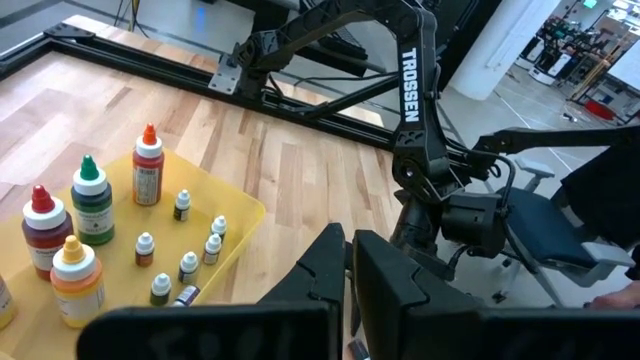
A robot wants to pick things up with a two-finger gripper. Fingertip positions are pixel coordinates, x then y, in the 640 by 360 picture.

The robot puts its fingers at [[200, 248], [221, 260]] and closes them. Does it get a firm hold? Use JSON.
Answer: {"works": true}

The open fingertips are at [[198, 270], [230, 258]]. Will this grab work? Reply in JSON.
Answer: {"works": false, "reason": "slips"}

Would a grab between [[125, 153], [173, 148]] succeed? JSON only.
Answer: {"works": true}

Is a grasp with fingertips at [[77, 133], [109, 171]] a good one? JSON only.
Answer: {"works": false, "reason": "misses"}

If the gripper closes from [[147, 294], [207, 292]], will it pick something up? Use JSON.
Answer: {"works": false, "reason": "misses"}

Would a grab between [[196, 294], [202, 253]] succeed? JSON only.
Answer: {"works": false, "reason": "slips"}

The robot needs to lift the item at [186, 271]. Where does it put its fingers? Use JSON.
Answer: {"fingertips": [[171, 269], [203, 275]]}

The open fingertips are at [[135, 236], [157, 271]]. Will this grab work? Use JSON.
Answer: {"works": true}

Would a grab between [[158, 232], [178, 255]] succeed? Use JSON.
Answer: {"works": false, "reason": "misses"}

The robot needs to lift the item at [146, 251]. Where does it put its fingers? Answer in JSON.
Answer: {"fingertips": [[121, 263], [167, 247]]}

